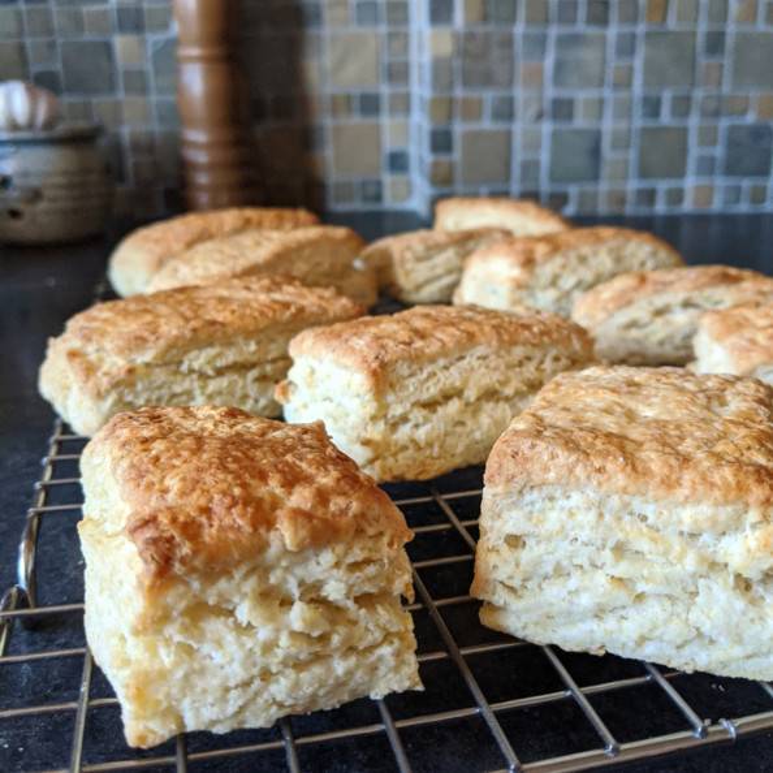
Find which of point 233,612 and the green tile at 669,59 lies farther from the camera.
green tile at 669,59

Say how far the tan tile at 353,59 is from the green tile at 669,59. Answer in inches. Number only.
10.8

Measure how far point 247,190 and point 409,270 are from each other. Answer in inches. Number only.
10.7

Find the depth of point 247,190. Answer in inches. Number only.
46.8

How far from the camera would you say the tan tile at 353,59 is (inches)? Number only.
48.8

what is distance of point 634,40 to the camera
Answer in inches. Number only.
46.6

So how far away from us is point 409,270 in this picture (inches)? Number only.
38.1

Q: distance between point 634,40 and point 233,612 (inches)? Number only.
30.2

